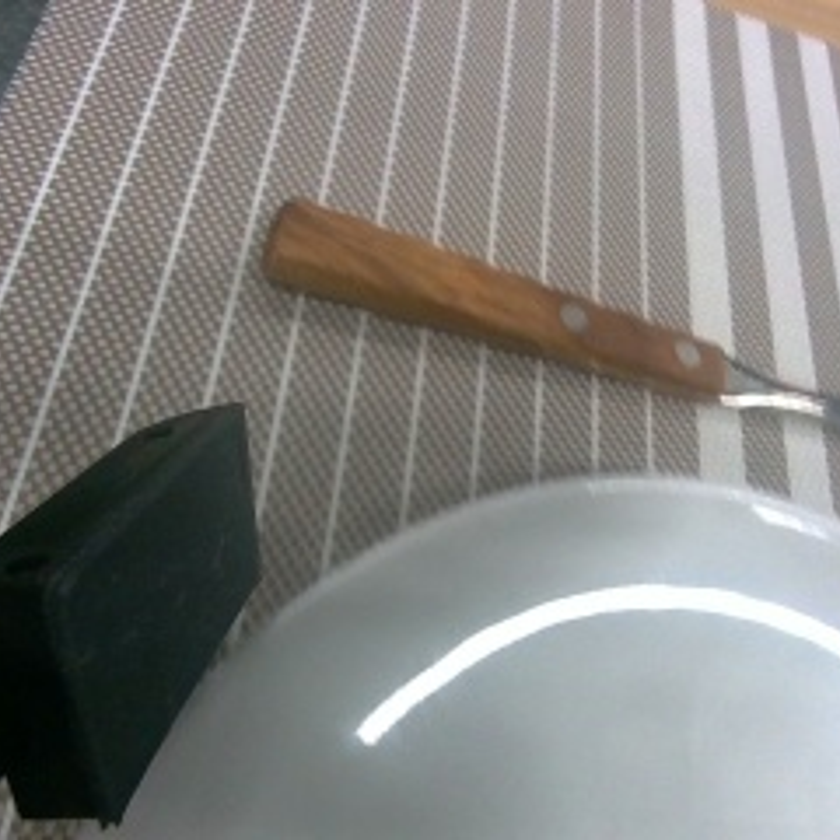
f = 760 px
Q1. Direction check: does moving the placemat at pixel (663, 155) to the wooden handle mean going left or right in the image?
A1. Left.

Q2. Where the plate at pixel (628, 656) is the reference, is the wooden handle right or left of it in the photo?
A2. Left.

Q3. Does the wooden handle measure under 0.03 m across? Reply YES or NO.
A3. YES.

